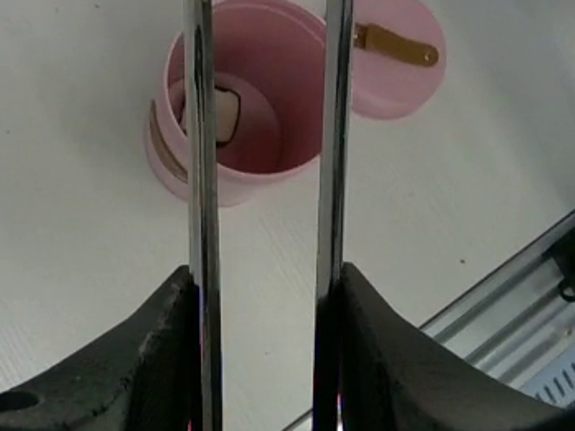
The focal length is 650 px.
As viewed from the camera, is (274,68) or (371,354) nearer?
(371,354)

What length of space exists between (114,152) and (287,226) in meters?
0.142

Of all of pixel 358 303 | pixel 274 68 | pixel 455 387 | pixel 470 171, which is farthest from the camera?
pixel 470 171

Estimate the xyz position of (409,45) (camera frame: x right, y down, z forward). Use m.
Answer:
(0.097, -0.136, 0.514)

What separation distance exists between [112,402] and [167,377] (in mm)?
28

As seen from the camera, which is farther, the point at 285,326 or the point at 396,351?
the point at 285,326

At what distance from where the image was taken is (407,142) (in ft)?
1.766

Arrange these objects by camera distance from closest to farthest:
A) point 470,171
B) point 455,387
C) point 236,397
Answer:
point 455,387 < point 236,397 < point 470,171

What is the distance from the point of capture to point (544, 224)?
0.569 meters

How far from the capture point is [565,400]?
0.557 metres

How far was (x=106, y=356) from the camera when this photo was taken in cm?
9.2

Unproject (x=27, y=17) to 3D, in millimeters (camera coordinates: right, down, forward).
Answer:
(-191, -145, 462)

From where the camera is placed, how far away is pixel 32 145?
456mm

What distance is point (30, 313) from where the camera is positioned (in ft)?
1.466

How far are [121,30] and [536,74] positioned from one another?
0.363 metres

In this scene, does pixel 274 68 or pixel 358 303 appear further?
pixel 274 68

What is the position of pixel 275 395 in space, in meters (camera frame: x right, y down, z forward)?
(-0.009, 0.136, 0.490)

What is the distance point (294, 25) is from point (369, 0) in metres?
0.164

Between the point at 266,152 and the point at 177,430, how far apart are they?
1.297 ft

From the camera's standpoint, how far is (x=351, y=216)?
1.703 feet

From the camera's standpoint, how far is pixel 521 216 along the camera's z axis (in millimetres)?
563

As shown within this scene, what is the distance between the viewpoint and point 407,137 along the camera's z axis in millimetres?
538

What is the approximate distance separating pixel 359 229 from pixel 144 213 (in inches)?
6.71
